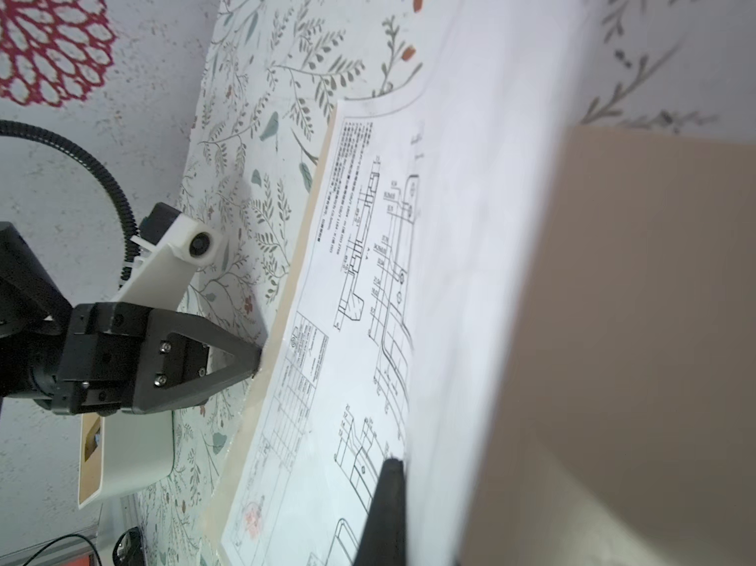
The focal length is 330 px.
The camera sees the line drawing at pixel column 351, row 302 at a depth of 0.18 metres.
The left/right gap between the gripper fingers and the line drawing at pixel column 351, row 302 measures 0.03 metres to the left.
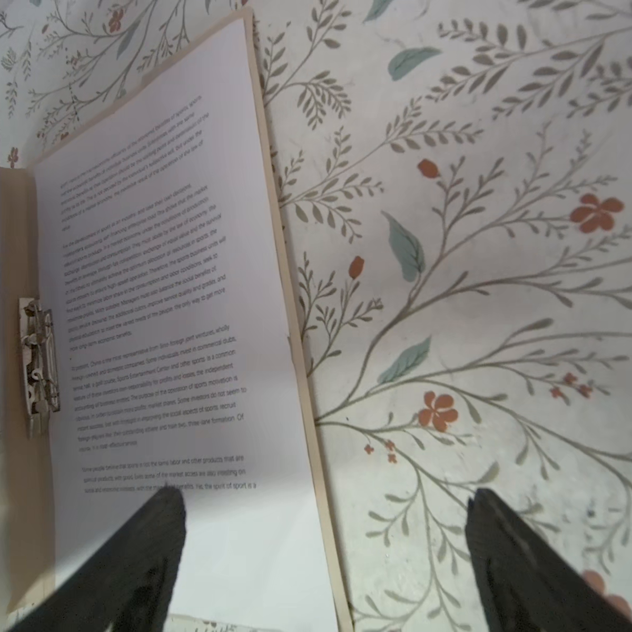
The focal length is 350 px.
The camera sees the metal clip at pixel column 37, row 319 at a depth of 0.26 metres.
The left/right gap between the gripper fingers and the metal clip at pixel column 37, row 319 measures 0.22 metres to the left.
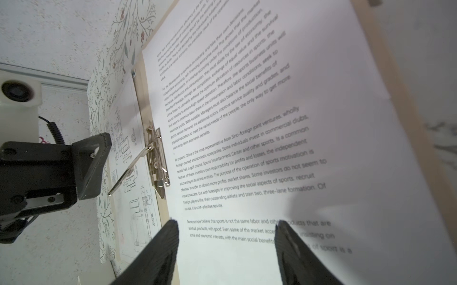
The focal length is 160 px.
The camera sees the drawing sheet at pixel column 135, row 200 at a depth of 0.28 metres.
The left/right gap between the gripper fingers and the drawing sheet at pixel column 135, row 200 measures 0.16 metres to the left.
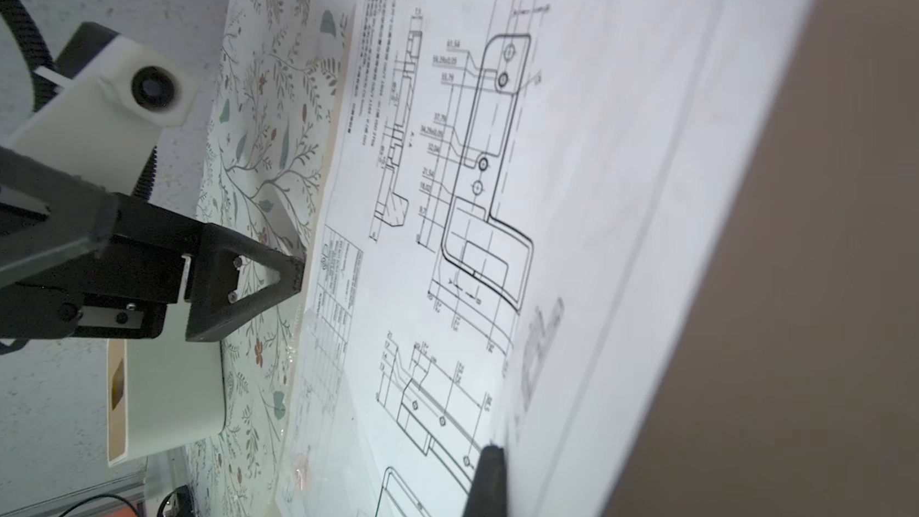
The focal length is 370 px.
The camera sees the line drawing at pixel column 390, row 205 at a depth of 0.15 metres.
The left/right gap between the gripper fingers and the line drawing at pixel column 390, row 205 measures 0.05 metres to the left.
